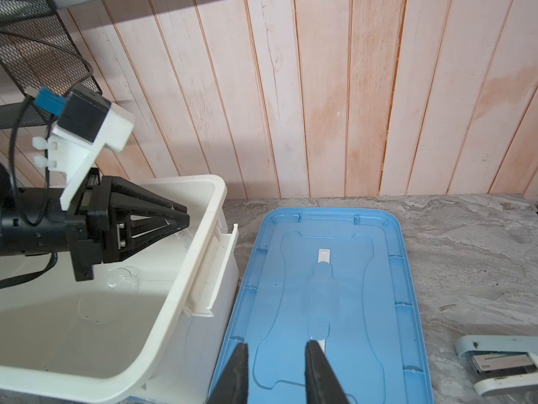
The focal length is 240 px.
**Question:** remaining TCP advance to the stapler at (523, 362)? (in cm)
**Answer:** Around 9.8 centimetres

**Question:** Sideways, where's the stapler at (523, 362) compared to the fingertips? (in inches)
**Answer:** Right: 10.2 inches

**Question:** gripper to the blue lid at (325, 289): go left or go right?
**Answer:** Right

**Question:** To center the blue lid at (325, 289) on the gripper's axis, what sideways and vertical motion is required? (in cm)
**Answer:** Right: 7.7 centimetres, then down: 17.0 centimetres

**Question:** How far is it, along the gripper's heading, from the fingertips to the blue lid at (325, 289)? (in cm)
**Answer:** Around 21.8 centimetres

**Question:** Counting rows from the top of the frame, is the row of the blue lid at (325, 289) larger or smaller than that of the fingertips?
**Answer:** Smaller

